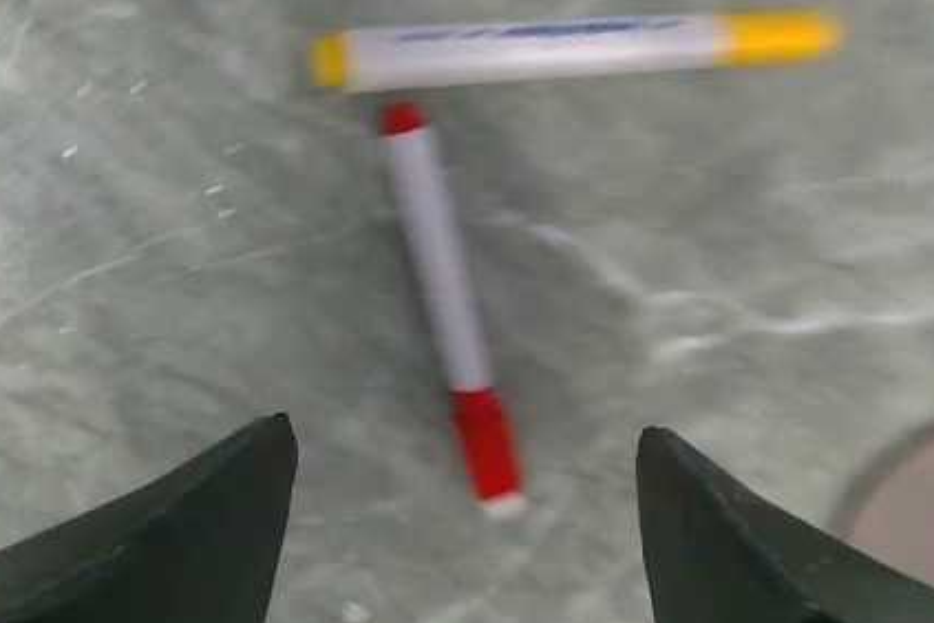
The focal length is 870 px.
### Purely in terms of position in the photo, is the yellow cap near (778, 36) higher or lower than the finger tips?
higher

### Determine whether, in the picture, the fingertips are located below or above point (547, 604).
above

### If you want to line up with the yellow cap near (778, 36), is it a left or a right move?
right

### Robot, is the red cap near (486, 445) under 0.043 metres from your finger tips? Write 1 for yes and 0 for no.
0

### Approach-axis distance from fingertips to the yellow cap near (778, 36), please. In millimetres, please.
105 millimetres

